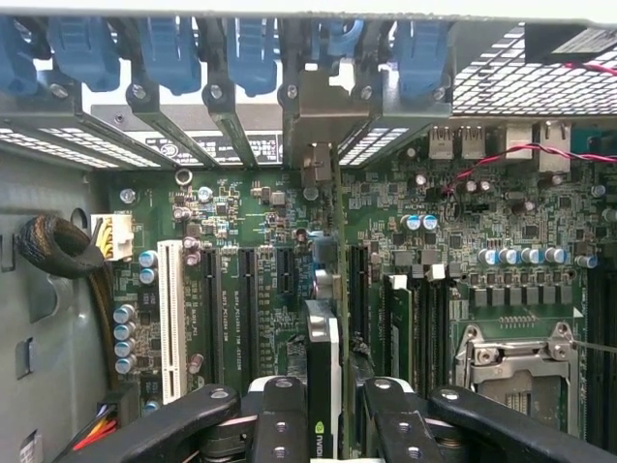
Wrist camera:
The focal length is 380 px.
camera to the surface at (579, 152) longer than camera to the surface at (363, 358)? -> Yes.
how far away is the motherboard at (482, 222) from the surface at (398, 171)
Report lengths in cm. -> Straight line: 5.8 cm.
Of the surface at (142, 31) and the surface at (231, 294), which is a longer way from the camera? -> The surface at (231, 294) is the farther one.
